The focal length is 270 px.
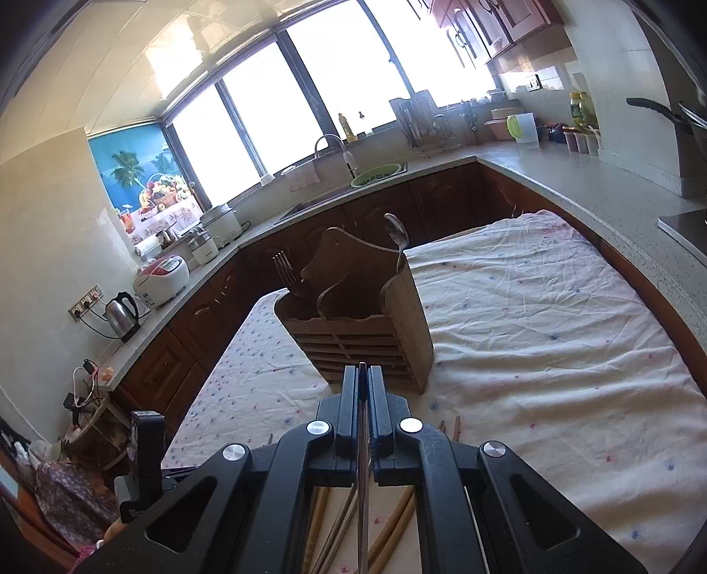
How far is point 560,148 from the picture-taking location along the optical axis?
2.413 feet

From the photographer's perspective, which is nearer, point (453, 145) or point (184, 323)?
point (184, 323)

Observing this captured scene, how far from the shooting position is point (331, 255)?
0.998ft

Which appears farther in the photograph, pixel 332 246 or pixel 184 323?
pixel 184 323

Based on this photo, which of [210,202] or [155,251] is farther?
[210,202]

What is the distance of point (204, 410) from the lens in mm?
417

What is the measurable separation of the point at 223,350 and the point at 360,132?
5.335 ft

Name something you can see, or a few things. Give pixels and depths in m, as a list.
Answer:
- loose chopsticks (389,526): 0.179 m

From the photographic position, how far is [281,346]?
49.5cm

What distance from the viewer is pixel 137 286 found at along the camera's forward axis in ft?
3.591

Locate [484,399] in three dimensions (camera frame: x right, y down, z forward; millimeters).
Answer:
(130, 100, 249)

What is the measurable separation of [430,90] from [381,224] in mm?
1143

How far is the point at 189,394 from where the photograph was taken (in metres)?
1.017

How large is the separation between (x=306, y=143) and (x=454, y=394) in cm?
208.9

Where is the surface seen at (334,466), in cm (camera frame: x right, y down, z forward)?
(-0.7, 4.5, 6.5)

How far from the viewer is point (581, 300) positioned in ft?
0.905

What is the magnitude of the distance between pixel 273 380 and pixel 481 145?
1.563m

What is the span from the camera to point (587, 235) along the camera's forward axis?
36.6cm
